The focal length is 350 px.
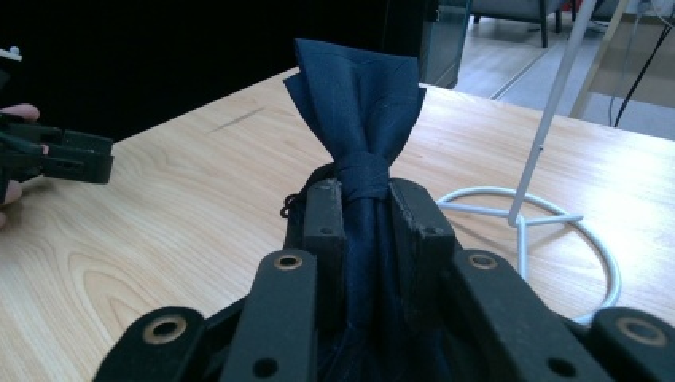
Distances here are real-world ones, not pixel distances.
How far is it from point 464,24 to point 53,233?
6.369 feet

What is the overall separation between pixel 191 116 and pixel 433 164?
0.314 metres

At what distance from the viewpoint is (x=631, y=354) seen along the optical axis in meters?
0.048

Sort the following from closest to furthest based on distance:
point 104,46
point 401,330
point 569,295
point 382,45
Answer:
point 401,330 → point 569,295 → point 104,46 → point 382,45

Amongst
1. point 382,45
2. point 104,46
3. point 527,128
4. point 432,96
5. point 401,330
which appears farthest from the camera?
point 382,45

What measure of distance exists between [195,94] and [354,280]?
1.230 meters

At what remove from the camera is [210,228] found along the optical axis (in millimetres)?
286

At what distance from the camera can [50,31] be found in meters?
0.799

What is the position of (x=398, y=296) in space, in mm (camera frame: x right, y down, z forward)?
(14, 24, 79)

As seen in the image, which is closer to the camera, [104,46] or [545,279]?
[545,279]

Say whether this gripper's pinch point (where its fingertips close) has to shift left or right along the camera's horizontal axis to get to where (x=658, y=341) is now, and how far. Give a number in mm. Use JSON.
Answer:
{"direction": "right", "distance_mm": 38}

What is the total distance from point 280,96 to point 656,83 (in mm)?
1313

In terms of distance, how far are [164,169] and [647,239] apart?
1.413 ft

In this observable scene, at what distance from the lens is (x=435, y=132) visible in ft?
1.312

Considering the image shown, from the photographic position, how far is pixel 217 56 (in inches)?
46.30

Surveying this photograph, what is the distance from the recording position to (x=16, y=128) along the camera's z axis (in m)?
0.285

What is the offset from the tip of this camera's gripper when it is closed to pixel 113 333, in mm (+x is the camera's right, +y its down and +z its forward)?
(-148, 82, 101)

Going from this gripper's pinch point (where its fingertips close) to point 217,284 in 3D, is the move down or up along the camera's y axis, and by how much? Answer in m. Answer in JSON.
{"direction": "down", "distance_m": 0.059}

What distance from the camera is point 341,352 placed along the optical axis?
75mm

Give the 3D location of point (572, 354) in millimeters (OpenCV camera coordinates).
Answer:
(32, 22, 46)

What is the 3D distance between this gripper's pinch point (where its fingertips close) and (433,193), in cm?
21.6

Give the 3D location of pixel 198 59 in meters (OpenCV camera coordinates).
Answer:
(-0.452, -0.427, 1.124)

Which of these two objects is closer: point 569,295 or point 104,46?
point 569,295

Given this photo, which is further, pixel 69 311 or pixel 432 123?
pixel 432 123

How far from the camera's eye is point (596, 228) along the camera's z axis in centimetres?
27.4

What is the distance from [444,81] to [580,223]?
68.94 inches

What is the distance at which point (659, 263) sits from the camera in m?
0.246
